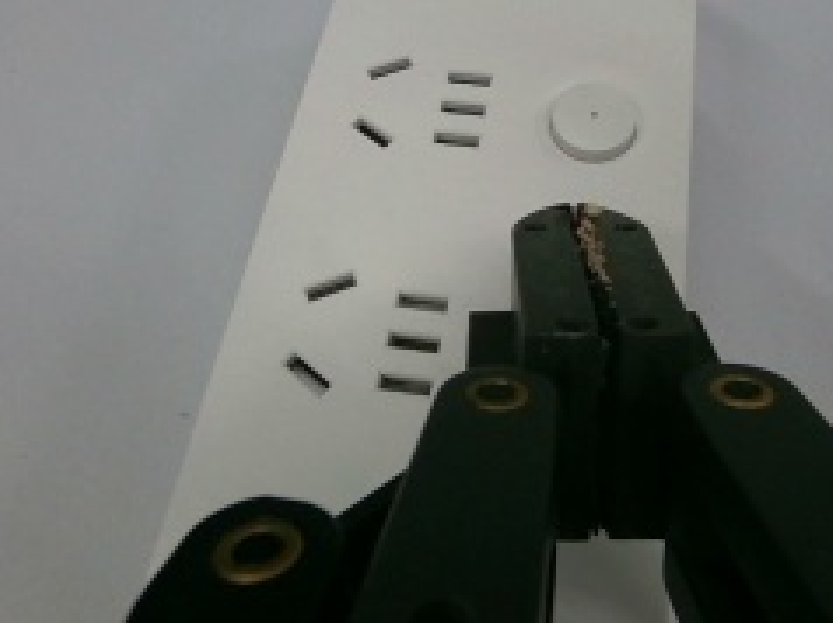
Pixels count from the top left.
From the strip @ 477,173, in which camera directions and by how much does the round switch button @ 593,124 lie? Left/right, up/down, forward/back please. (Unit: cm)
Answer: right 1.9 centimetres, up 0.8 centimetres and forward 0.2 centimetres
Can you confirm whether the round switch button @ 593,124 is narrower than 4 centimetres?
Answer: yes
